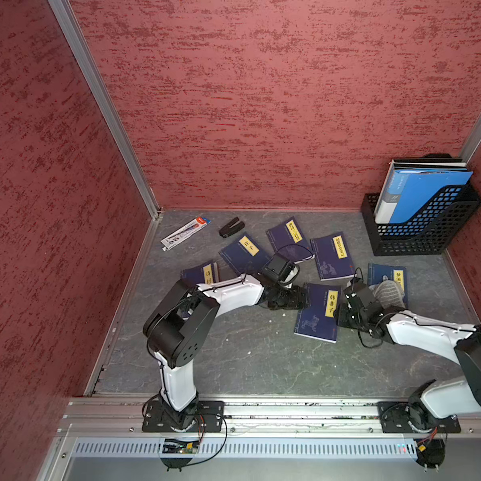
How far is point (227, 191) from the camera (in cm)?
118.2
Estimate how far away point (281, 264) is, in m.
0.76
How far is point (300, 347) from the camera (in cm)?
87.8
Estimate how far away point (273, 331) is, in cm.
90.7
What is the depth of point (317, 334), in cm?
88.8
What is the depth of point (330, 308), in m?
0.93
